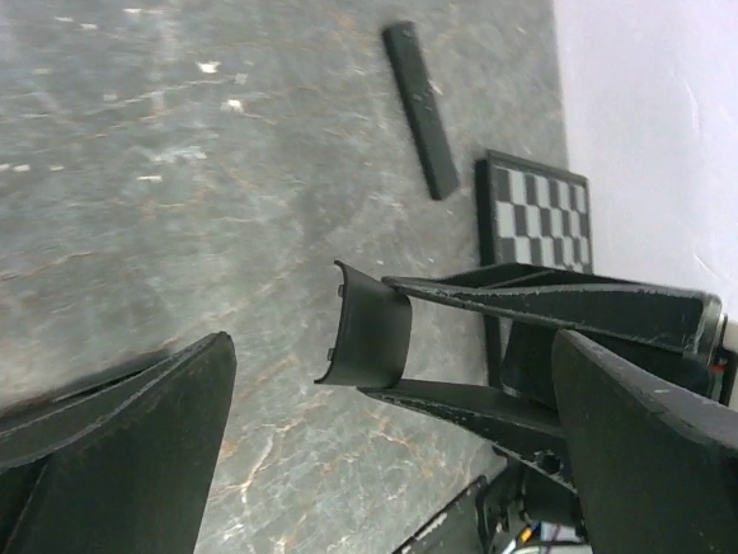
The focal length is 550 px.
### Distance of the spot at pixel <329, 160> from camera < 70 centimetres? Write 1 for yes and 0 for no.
1

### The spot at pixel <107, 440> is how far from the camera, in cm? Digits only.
8.6

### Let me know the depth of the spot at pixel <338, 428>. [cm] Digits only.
38.3

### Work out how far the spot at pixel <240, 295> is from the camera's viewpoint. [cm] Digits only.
32.4

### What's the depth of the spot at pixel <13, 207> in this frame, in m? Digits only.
0.237

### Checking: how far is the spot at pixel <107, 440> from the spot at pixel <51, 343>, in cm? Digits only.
18.8

